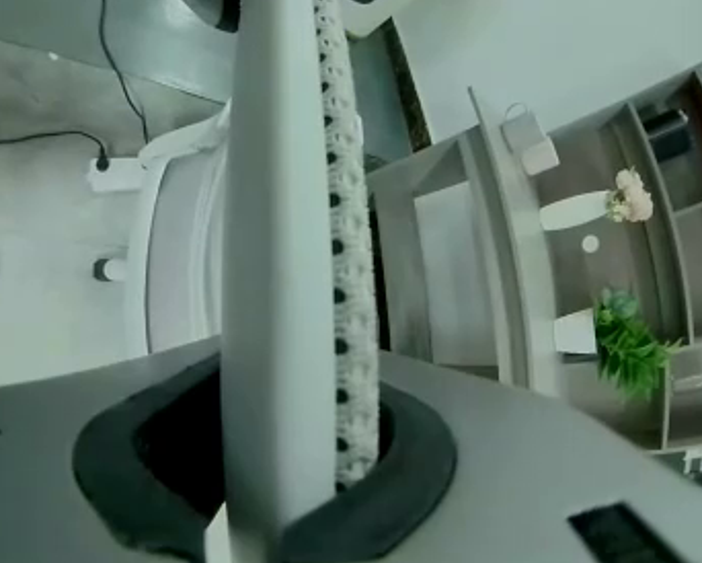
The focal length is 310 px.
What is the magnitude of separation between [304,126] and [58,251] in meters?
0.828

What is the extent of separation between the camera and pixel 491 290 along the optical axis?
674mm

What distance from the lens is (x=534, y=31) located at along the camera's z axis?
0.837 meters

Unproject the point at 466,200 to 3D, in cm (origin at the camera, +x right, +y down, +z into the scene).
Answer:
(40.8, -26.1, 105.1)

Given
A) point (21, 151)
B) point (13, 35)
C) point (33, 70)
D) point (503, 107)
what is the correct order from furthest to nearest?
point (503, 107) → point (21, 151) → point (33, 70) → point (13, 35)

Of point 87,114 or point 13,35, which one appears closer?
point 13,35

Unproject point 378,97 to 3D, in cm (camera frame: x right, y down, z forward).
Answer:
(13.8, -71.5, 110.0)

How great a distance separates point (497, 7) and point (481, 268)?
3.287 ft

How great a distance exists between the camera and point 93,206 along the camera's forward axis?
59.7cm

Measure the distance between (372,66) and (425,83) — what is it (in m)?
0.246

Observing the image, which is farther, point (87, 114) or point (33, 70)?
point (87, 114)

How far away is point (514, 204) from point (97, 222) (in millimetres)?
981

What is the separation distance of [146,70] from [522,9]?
1305 mm

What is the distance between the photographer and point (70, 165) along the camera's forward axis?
54.4 cm

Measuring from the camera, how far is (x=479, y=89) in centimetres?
102.4

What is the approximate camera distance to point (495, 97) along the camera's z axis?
3.253 feet

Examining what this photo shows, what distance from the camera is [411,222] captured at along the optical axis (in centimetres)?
110.2

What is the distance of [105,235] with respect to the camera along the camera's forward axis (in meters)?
0.625

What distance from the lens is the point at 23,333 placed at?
485 millimetres

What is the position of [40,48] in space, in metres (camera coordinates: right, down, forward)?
(-0.603, -0.419, 0.292)

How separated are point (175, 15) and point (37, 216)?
24.76 inches

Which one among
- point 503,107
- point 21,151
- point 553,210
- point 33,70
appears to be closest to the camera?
point 33,70

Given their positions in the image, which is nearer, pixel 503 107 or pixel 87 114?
pixel 87 114
